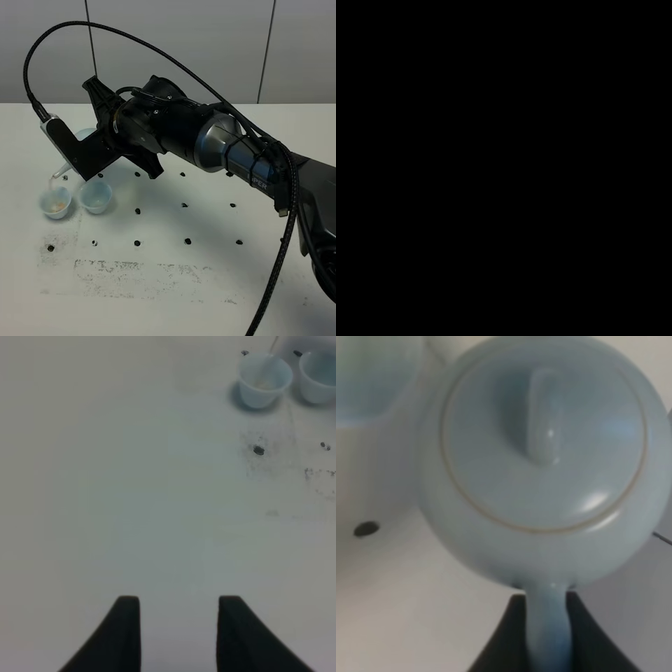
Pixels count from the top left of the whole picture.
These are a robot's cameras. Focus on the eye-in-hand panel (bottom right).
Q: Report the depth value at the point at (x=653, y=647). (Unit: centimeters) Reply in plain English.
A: The distance from the camera to the point at (x=653, y=647) is 47.2 centimetres.
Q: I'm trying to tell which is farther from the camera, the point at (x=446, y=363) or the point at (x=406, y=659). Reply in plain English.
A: In this photo, of the point at (x=446, y=363) and the point at (x=406, y=659), the more distant one is the point at (x=406, y=659).
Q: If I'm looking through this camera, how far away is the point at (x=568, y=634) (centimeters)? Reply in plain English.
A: The point at (x=568, y=634) is at a depth of 9.0 centimetres.
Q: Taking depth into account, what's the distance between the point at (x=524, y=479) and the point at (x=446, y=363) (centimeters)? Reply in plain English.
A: A string stretched from the point at (x=524, y=479) to the point at (x=446, y=363) would measure 13.7 centimetres.
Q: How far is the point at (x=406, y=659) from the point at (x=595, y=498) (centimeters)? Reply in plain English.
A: Going straight from the point at (x=406, y=659) to the point at (x=595, y=498) covers 23.8 centimetres.
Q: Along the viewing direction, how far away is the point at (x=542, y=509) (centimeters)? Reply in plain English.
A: The estimated depth of the point at (x=542, y=509) from the camera is 10.1 centimetres.
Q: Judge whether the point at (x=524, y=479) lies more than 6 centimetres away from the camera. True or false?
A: true
